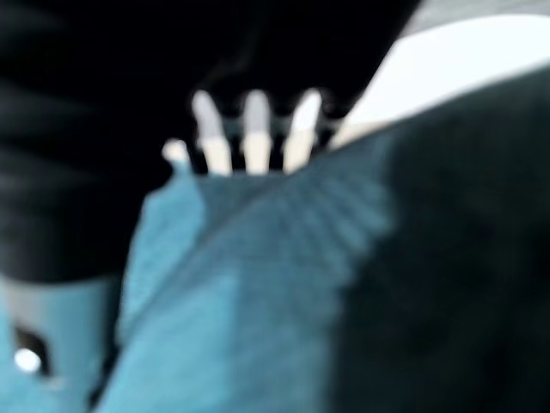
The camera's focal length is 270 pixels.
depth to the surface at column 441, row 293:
3.6 cm.
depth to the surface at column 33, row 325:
8.2 cm.
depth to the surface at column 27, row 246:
7.0 cm.
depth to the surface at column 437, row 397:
4.0 cm.
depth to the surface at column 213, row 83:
6.9 cm.
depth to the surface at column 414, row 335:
3.5 cm.
